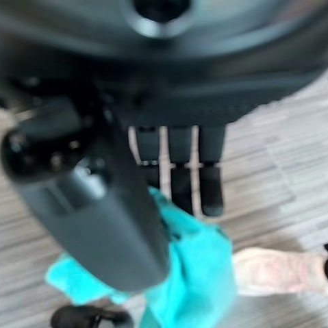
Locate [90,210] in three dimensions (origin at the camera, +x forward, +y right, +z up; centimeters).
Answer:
(6.2, -2.1, -1.4)

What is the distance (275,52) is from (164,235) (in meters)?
0.079

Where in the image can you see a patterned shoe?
[275, 271]

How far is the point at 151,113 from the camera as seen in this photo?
0.235 feet

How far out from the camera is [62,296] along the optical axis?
0.529 meters

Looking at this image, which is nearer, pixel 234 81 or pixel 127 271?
pixel 234 81

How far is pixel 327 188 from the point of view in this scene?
592mm

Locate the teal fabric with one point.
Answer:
(187, 274)

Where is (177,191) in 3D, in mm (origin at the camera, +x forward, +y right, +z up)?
(141, 9, -19)

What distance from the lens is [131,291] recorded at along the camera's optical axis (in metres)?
0.096

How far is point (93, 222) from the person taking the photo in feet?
0.213

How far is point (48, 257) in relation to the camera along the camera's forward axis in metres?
0.574

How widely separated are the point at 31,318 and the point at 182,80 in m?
0.693

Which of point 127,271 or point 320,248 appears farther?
point 320,248

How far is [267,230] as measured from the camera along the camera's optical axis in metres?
0.563

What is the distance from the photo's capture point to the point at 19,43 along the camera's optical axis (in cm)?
4.7

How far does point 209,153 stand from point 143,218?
0.074 meters

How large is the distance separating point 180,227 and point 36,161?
0.082 meters
